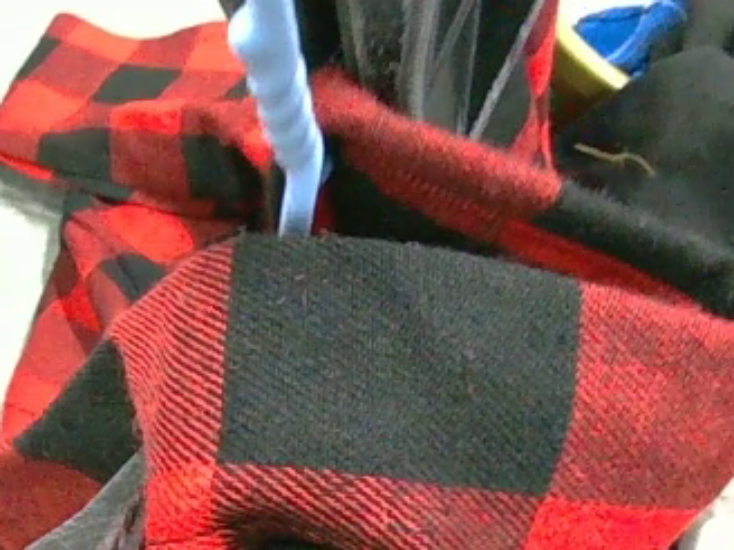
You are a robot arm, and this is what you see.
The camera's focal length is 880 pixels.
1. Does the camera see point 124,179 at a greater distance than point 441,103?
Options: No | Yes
Yes
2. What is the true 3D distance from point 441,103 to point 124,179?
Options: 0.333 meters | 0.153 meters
0.333 meters
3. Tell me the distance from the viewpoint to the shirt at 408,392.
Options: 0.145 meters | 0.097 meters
0.097 meters
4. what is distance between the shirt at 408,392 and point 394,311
0.009 meters
